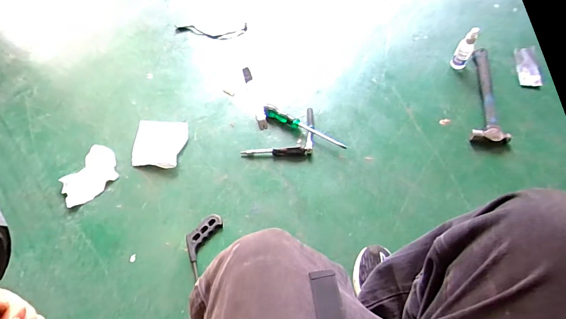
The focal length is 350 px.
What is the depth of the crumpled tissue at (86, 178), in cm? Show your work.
Edges: (65, 199), (115, 154)
True span across the line of sight ≈ 18.0 cm
Span in pixels = sqrt((115 - 65)^2 + (199 - 154)^2) = 67 px
Depth = focal length * true span / span in pixels = 350 * 18.0 / 67 = 94.0 cm
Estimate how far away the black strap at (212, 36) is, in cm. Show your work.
Edges: (176, 33), (247, 29)
True span across the line of sight ≈ 24.0 cm
Span in pixels = sqrt((247 - 176)^2 + (33 - 29)^2) = 71 px
Depth = focal length * true span / span in pixels = 350 * 24.0 / 71 = 118.3 cm
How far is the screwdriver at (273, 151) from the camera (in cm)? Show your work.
Edges: (240, 152), (306, 151)
True span across the line of sight ≈ 18.1 cm
Span in pixels = sqrt((306 - 240)^2 + (152 - 151)^2) = 66 px
Depth = focal length * true span / span in pixels = 350 * 18.1 / 66 = 96.0 cm
